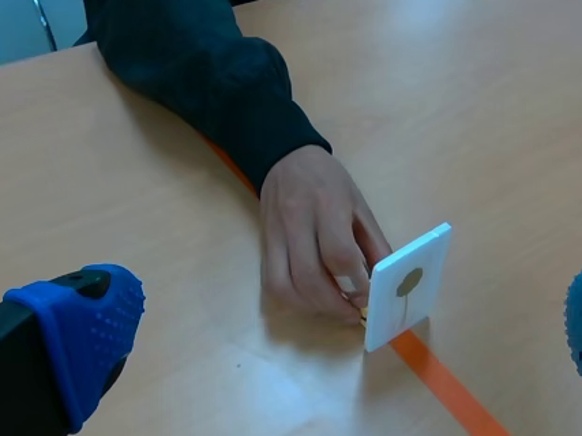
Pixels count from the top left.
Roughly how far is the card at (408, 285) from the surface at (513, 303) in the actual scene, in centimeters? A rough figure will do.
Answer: 10
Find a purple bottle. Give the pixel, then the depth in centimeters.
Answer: not in the image
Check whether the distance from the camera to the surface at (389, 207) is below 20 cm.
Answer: no
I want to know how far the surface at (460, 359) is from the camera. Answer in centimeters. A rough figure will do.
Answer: 34
